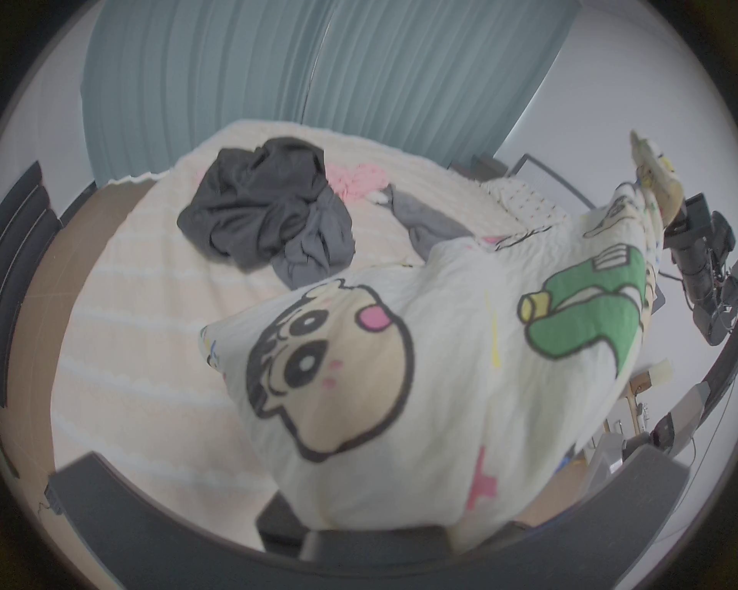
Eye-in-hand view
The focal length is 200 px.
The depth of the spot at <389, 158> is 817 mm.
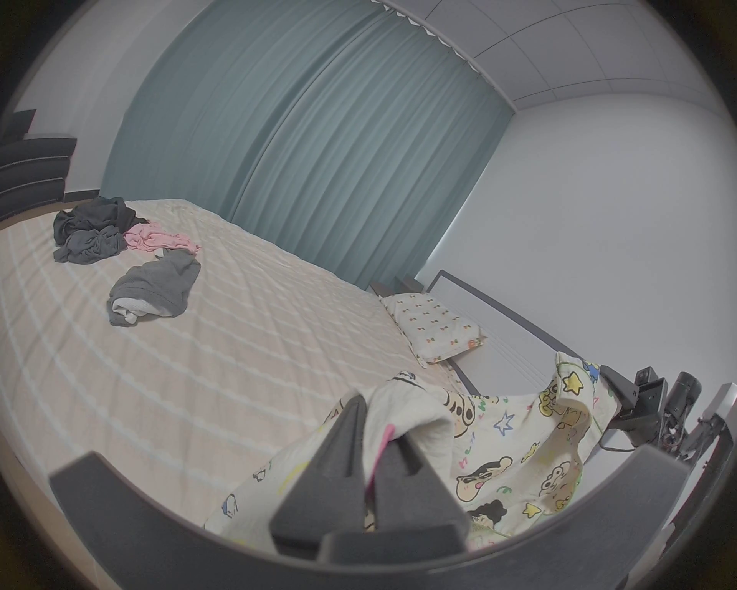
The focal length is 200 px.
The depth of the spot at <536, 317> is 772 mm.
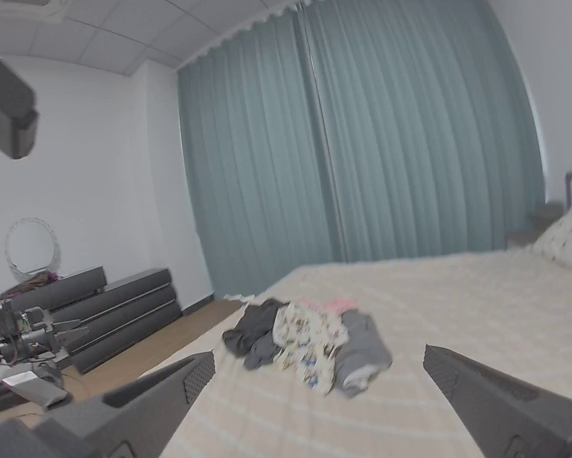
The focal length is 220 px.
The depth of the spot at <511, 325> is 424 mm.
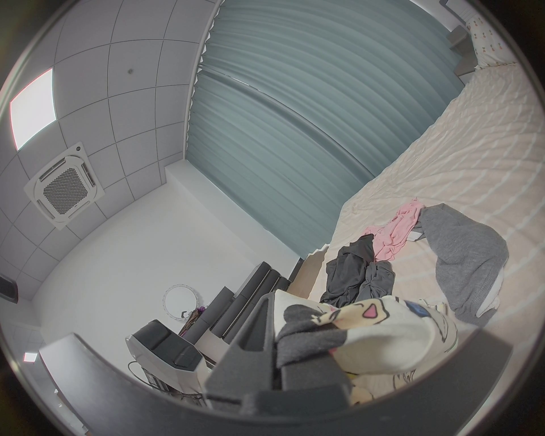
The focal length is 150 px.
The depth of the spot at <342, 190> is 1436 mm.
